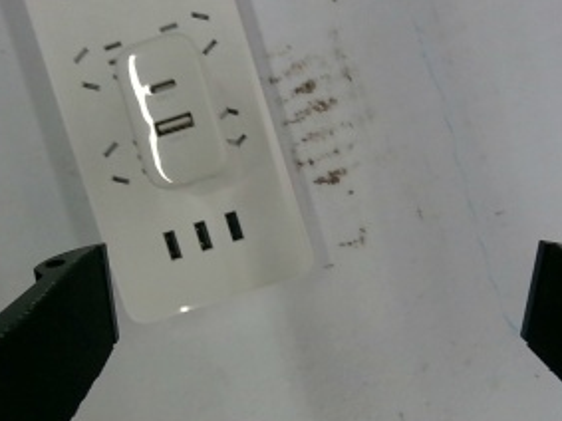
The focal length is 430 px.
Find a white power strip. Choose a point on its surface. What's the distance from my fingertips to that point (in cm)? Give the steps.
Where the fingertips would meet: at (305, 264), depth ≈ 11.2 cm
White power strip: at (205, 239), depth ≈ 18.3 cm
Ahead = object depth - fingertip depth = 18.3 - 11.2 = 7.1 cm
Right of the fingertips ≈ -3.6 cm
Down from the fingertips ≈ -0.6 cm
Total distance = sqrt(ahead^2 + right^2 + down^2) = sqrt(7.1^2 + (-3.6)^2 + (-0.6)^2) = 8.0 cm
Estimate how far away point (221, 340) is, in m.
0.217
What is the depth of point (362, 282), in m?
0.214
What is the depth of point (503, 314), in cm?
21.4
